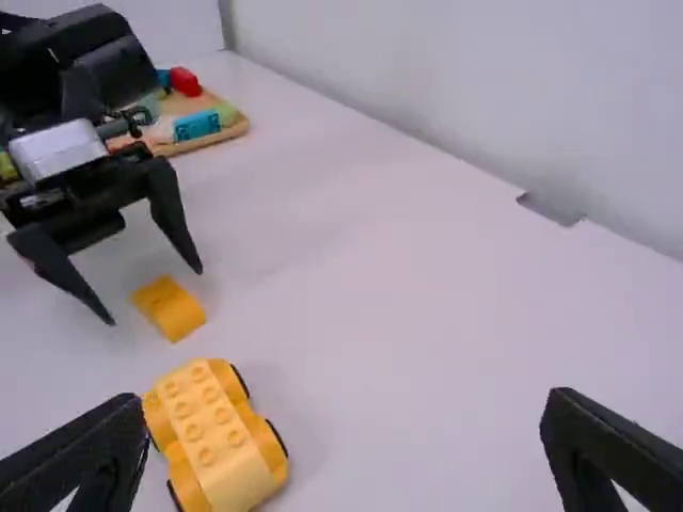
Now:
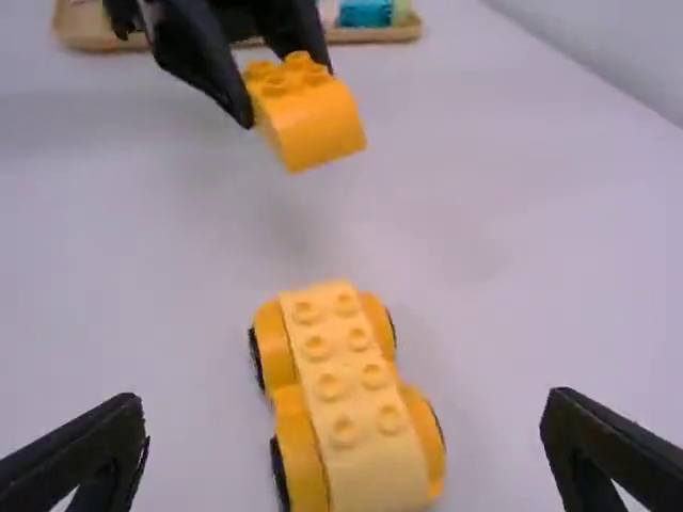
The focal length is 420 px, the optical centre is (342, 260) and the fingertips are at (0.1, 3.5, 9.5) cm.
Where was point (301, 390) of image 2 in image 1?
[179, 441]
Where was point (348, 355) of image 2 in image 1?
[204, 407]
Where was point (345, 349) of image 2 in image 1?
[201, 404]
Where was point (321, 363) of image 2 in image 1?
[186, 418]
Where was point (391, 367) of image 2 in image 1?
[236, 405]
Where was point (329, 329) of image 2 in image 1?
[189, 394]
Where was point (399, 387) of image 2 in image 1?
[242, 416]
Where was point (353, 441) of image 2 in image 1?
[212, 459]
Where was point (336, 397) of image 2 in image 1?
[197, 436]
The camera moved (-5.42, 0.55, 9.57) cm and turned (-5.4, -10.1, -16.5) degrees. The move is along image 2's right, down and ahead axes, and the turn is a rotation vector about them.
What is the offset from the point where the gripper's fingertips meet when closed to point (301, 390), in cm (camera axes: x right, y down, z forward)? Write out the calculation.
Match in image 1: (179, 441)
Lens distortion: small
Corrected for the turn = (179, 441) rotated by (5.4, 10.1, 16.5) degrees = (227, 349)
Parallax in x = 227 − 301 = -74 px
Pixels from centre = 227 − 342 = -115 px
Depth = (focal length × move right − pixels from centre × move ahead) ÷ parallax = (420 × (-5.42) − (-115) × 9.57) ÷ (-74) = (-2276.4 − (-1100.55)) ÷ (-74) = -1175.85 ÷ (-74) = 15.9 cm
Right of the camera = (x − centre x) × depth ÷ focal length = (301 − 342) × 15.9 ÷ 420 = -1.6 cm
Down from the camera = (y − centre y) × depth ÷ focal length = (390 − 260) × 15.9 ÷ 420 = 4.9 cm
From the fingertips = (right, down, depth) − fingertips = (-1.6, 4.9, 15.9) − (0.1, 3.5, 9.5) = (-1.7, 1.4, 6.4) cm
Between the fingers? no
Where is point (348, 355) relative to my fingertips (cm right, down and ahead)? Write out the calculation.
Match in image 1: (204, 407)
Lens distortion: small
Corrected for the turn = (204, 407) rotated by (5.4, 10.1, 16.5) degrees = (256, 327)
Parallax in x = 256 − 348 = -92 px
Pixels from centre = 256 − 342 = -86 px
Depth = (focal length × move right − pixels from centre × move ahead) ÷ parallax = (420 × (-5.42) − (-86) × 9.57) ÷ (-92) = (-2276.4 − (-823.02)) ÷ (-92) = -1453.38 ÷ (-92) = 15.8 cm
Right of the camera = (x − centre x) × depth ÷ focal length = (348 − 342) × 15.8 ÷ 420 = 0.2 cm
Down from the camera = (y − centre y) × depth ÷ focal length = (355 − 260) × 15.8 ÷ 420 = 3.6 cm
From the fingertips = (right, down, depth) − fingertips = (0.2, 3.6, 15.8) − (0.1, 3.5, 9.5) = (0.1, 0.1, 6.3) cm
Between the fingers? no
